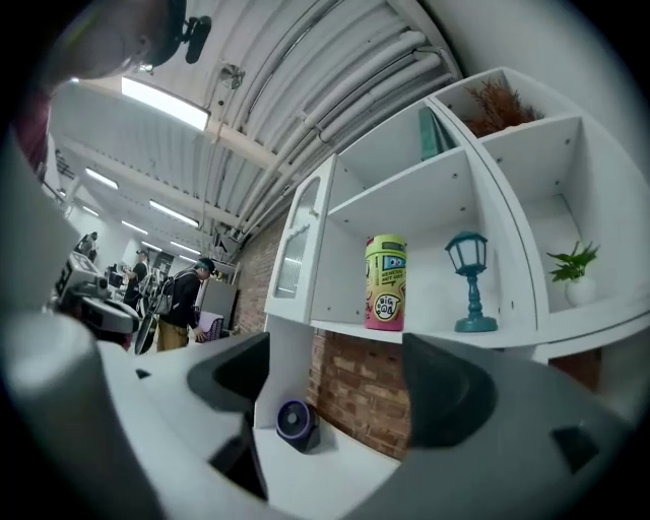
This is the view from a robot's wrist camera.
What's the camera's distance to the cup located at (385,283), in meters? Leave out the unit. 0.250
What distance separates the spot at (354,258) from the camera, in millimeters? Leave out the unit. 518
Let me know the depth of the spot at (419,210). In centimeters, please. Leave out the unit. 37.5
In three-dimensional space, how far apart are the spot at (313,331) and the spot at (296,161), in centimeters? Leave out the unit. 139.6
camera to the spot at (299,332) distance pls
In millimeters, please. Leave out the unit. 630
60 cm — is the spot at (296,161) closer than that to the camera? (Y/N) N
